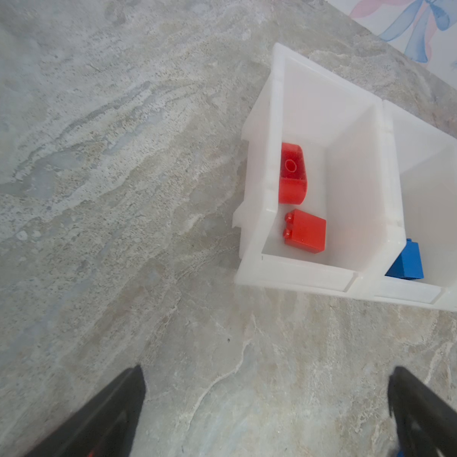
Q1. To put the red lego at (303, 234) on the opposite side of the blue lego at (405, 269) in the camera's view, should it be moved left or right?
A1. right

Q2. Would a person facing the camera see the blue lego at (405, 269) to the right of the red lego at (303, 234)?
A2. no

